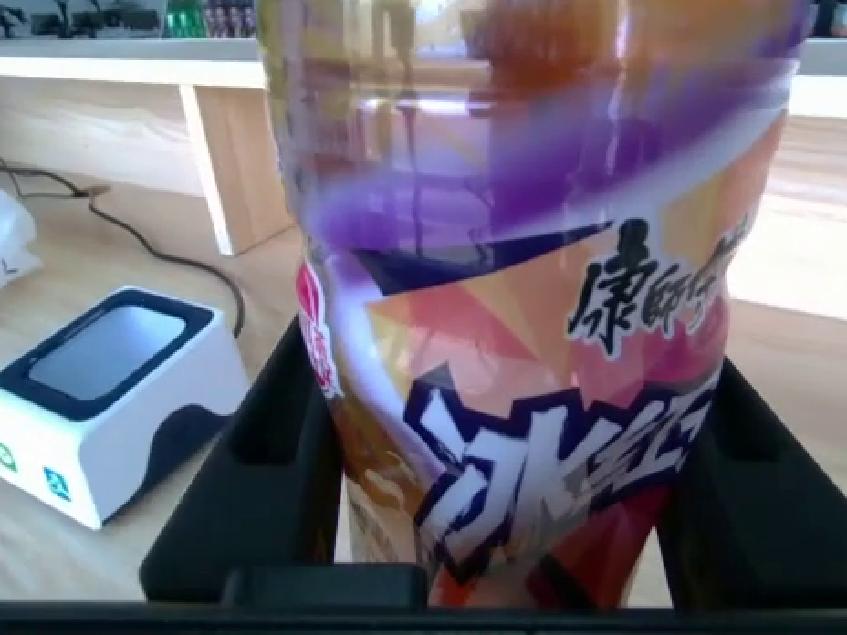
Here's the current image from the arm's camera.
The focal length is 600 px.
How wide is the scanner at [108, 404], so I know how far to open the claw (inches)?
5.6
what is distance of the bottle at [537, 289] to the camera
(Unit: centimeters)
6.4
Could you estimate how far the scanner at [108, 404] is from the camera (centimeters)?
28.7
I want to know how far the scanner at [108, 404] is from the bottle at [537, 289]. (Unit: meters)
0.286
